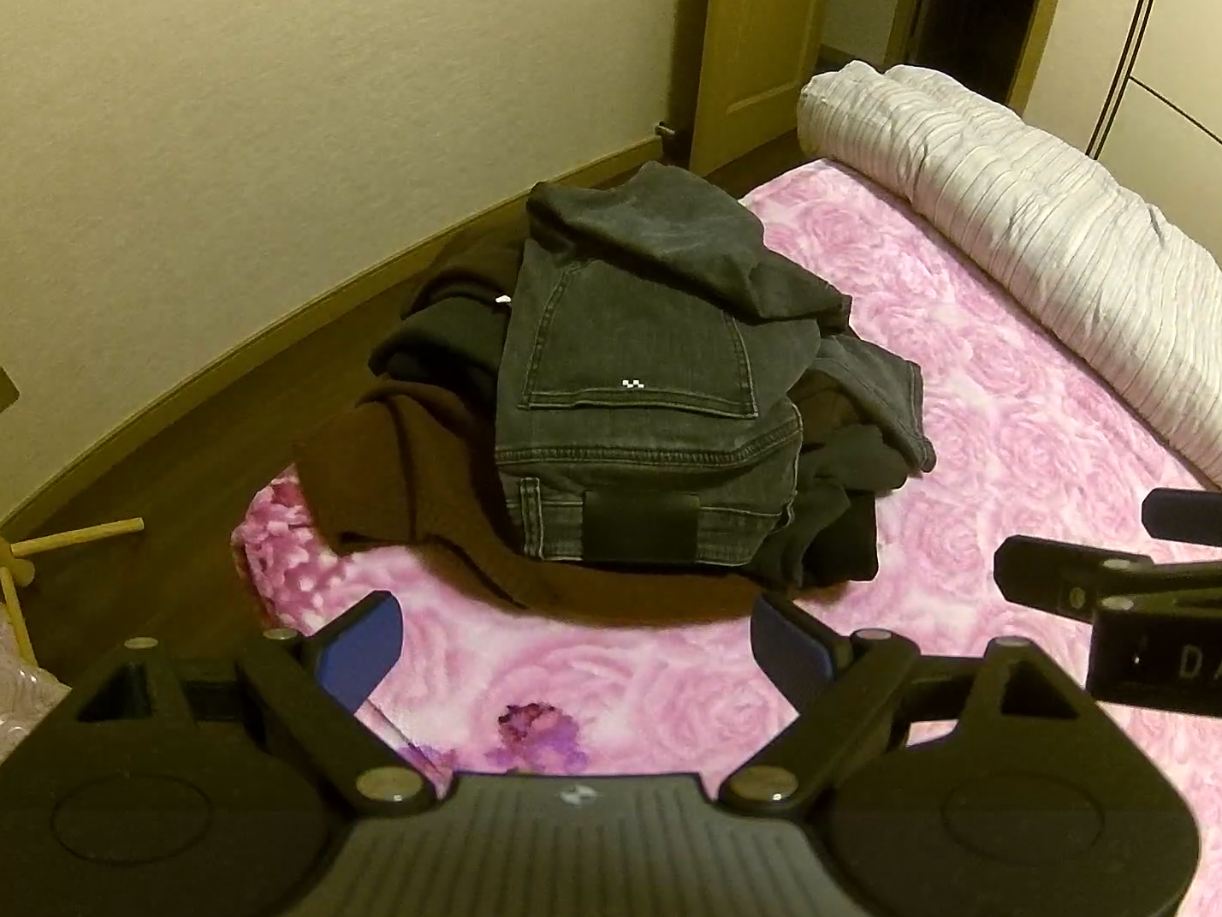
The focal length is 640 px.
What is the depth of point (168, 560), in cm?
111.4
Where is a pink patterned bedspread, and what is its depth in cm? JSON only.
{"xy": [1039, 450], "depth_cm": 59.9}
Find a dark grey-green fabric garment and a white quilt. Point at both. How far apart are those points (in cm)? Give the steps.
Dark grey-green fabric garment: at (649, 431), depth ≈ 42.1 cm
White quilt: at (1095, 261), depth ≈ 63.2 cm
Gap in the image plane ≈ 69.7 cm
Depth gap = 63.2 − 42.1 = 21.1 cm
Straight-line distance = √(gap in the image plane² + depth gap²) = √(69.7² + 21.1²) = 72.8 cm
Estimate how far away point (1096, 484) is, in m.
0.57
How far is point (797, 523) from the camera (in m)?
0.45
